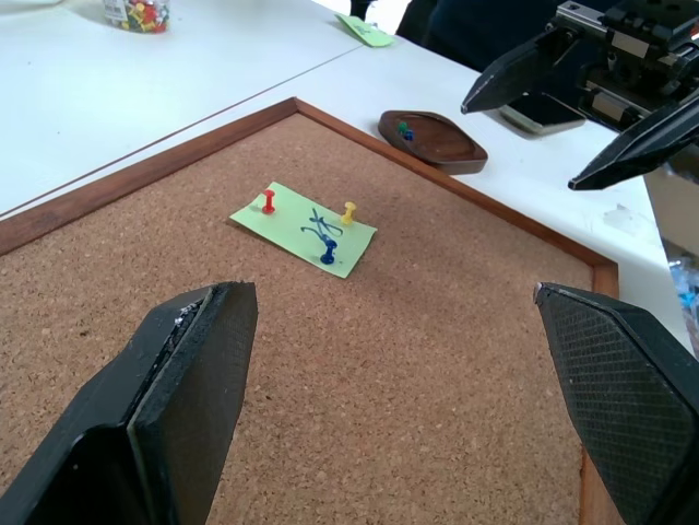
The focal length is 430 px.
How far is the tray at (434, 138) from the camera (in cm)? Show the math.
Real size ≈ 10.7 cm
Edge pixels: (383, 113), (484, 164)
Size in the image = √((484 − 383)² + (164 − 113)²) = 113 px
Distance = focal length × real size ÷ size in the image = 430 × 10.7 ÷ 113 = 40.7 cm
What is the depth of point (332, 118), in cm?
37.4
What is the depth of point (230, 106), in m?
0.355
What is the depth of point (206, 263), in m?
0.220
